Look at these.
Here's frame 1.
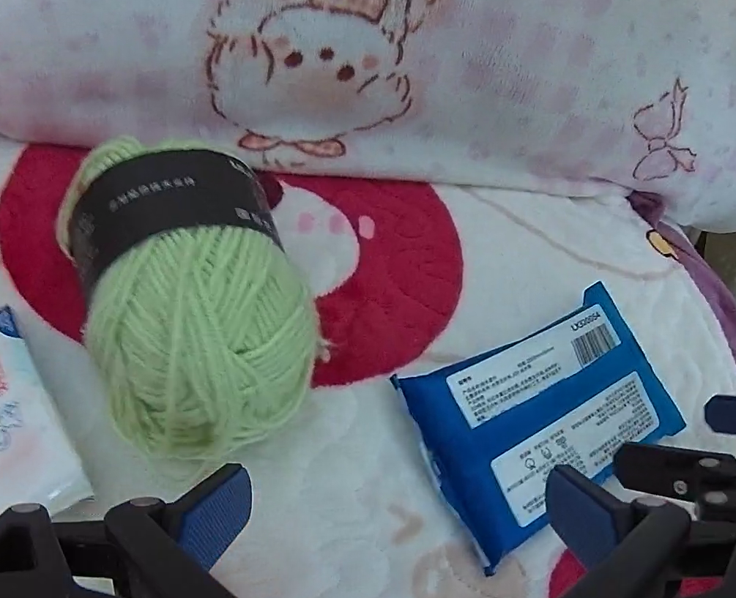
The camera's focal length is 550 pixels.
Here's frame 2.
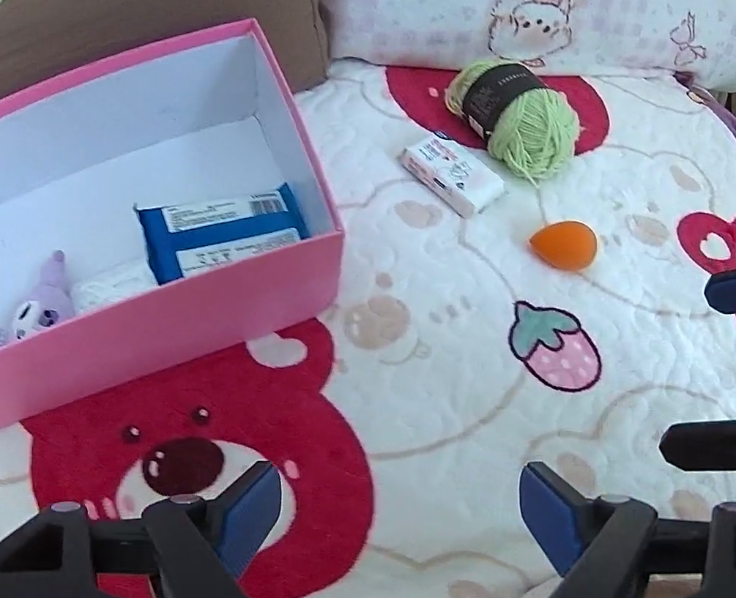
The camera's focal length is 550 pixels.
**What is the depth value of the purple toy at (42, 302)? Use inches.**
13.2

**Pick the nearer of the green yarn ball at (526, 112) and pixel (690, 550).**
pixel (690, 550)

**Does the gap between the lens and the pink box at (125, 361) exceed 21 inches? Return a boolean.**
false

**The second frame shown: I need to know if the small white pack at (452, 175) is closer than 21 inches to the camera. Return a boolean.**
true

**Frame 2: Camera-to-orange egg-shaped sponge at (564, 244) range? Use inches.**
15.8

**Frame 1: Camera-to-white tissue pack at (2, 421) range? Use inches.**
6.0

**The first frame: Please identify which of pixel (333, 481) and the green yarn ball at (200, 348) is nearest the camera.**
green yarn ball at (200, 348)

